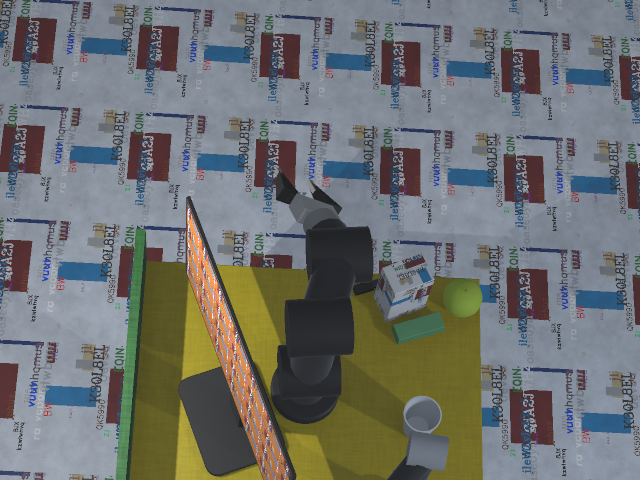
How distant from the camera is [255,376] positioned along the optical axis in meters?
2.759

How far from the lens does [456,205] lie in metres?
4.435

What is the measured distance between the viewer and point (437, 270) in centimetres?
434.8

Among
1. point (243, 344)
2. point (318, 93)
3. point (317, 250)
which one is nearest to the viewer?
point (243, 344)

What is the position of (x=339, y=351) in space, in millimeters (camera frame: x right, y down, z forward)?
(36, 206, 2909)

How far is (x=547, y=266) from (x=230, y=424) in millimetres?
1445

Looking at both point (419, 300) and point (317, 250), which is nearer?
point (317, 250)

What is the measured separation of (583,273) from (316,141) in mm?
839

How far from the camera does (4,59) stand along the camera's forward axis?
177.65 inches

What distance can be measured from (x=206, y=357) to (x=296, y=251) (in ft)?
3.543

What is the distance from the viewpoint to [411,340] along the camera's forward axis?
3.343 m

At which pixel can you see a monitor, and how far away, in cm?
(211, 388), 325.6 cm

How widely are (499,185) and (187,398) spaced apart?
5.038 feet

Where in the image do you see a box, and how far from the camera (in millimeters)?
(403,287), 3222 millimeters

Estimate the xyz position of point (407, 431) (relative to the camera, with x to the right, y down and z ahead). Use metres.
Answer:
(0.179, 0.392, 3.218)

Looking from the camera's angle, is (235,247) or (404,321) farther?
(235,247)

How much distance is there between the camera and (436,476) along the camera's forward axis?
3227 millimetres

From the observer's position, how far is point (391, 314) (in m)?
3.323

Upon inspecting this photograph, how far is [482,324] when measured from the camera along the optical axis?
168.99 inches
